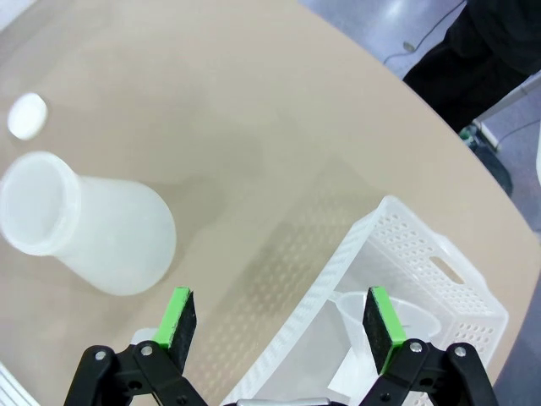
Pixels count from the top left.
What is the distance between the camera and the flask at (85, 223), in inches?
about 5.0 inches
does the camera sit more than 6 inches from the point at (245, 342)
yes
What's the distance to the point at (51, 112) from the camera position, in inches?
about 10.8 inches
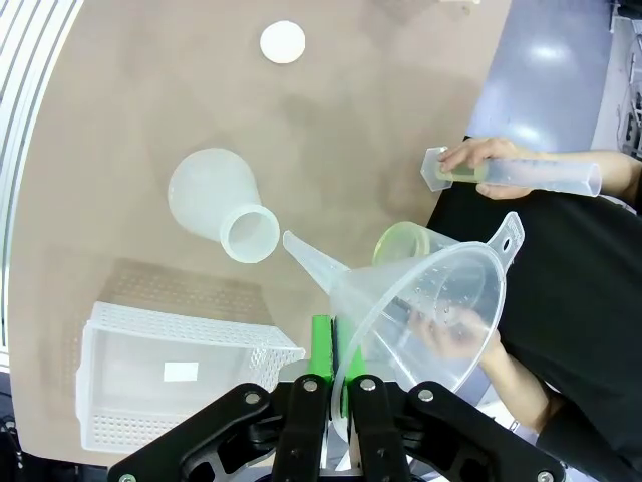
What is the distance between the camera and the funnel at (421, 302), in inches?
about 6.7 inches
does the camera sit more than 8.5 inches from the point at (261, 15)
yes
What's the distance to the point at (256, 63) from the camera position, in inches?
about 15.2 inches
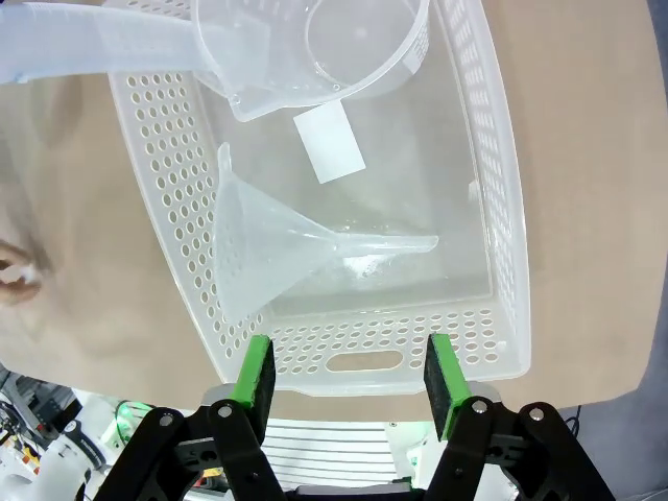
What is the distance between the camera and the point at (109, 295), in inches?
about 15.0 inches
does the camera sit more than 5 inches from the point at (365, 130)
yes
What's the distance to the point at (302, 122) from the camera position, in inches?
about 10.0 inches
